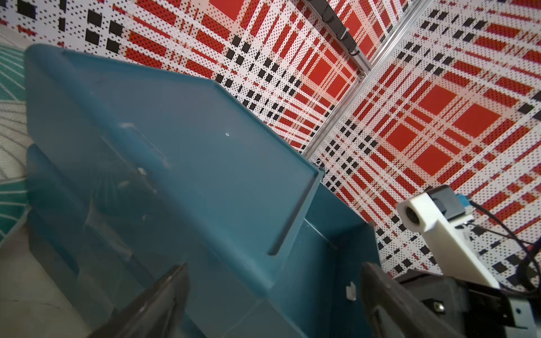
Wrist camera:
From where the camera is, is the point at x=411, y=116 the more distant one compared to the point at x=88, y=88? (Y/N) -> Y
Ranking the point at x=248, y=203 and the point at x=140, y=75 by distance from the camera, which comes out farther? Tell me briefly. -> The point at x=140, y=75 is further away.
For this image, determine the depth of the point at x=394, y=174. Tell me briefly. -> Approximately 67.4 cm.
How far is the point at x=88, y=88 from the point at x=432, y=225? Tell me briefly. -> Around 30.1 cm.
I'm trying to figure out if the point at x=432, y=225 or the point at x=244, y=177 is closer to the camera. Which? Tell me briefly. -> Should be the point at x=244, y=177.
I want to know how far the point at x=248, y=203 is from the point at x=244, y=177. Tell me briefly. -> Around 2.7 cm.
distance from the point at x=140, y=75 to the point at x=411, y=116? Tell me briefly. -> I'd say 77.4 cm.
